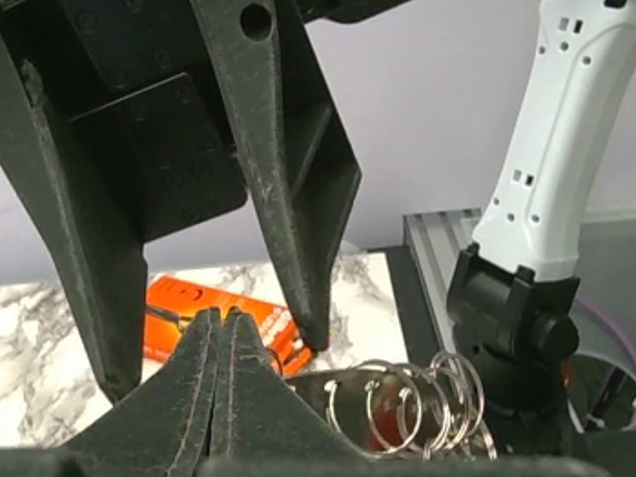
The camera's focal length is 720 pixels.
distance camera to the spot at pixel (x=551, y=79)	482 mm
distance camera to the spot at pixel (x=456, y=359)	628 mm
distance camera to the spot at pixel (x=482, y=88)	797 mm
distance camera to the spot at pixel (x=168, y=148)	219 mm
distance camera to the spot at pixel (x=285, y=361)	669 mm
